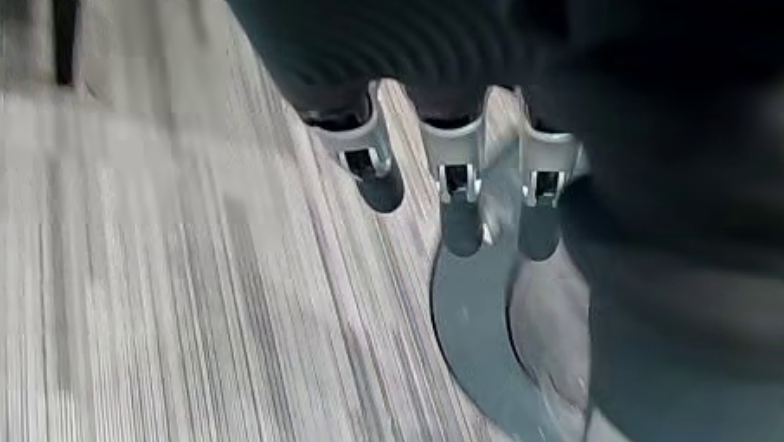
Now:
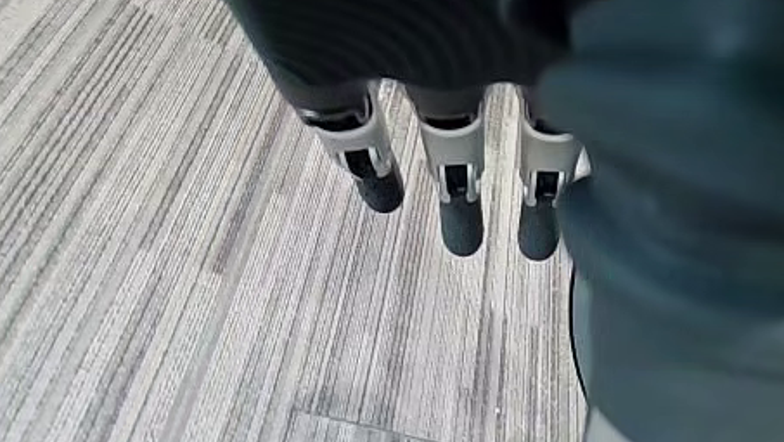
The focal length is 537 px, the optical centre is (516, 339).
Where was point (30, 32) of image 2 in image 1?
out of view
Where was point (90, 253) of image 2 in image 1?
out of view
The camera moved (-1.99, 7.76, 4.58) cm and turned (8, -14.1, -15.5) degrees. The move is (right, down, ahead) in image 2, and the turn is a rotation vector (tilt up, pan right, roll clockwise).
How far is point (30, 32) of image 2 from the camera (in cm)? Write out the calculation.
Same point in image 1: out of view, so can't triangulate
Estimated depth ≈ 49.0 cm
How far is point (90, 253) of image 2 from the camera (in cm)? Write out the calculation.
Same point in image 1: out of view, so can't triangulate
Estimated depth ≈ 45.3 cm
